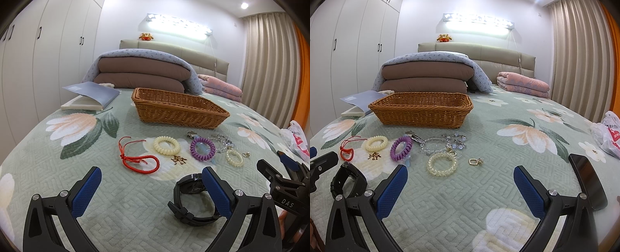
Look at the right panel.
Distance of the rectangular brown wicker basket seen at (421, 112) from the lens? Measure in cm.
27.8
Tell me how far it is between the small gold metal charm seen at (475, 161) and the green quilted floral bedspread seen at (462, 198). Measure in cm.
7.9
how far the silver metal clip seen at (415, 135) from the rectangular brown wicker basket seen at (421, 112)
Measure in cm.
5.9
